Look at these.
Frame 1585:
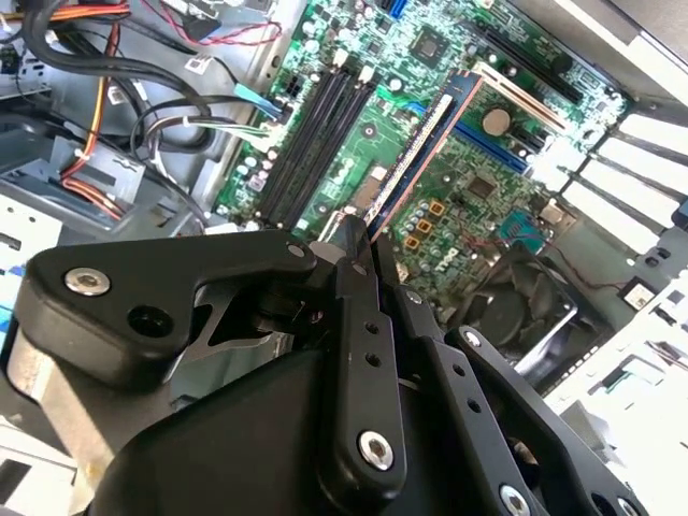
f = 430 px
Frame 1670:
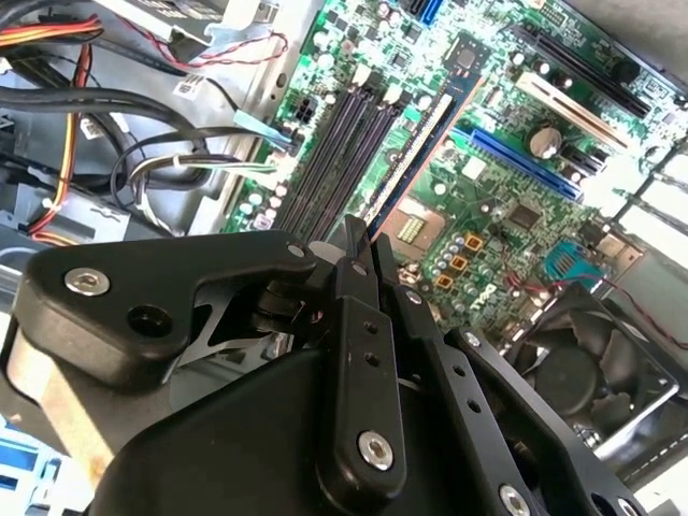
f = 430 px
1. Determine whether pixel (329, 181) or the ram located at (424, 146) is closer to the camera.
ram located at (424, 146)
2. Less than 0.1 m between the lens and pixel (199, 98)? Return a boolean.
false
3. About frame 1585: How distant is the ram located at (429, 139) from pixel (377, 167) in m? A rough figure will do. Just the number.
0.20
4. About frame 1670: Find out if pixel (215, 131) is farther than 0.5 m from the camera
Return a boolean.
false
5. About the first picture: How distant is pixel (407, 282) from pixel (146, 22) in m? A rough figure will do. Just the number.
0.29
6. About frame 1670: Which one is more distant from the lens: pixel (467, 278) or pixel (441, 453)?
pixel (467, 278)
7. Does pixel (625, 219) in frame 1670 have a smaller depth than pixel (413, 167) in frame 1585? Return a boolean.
false
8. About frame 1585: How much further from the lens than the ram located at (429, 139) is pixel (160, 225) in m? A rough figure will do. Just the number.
0.16
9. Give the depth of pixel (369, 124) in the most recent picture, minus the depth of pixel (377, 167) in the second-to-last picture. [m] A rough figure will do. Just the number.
-0.08
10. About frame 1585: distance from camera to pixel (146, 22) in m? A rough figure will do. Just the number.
0.30
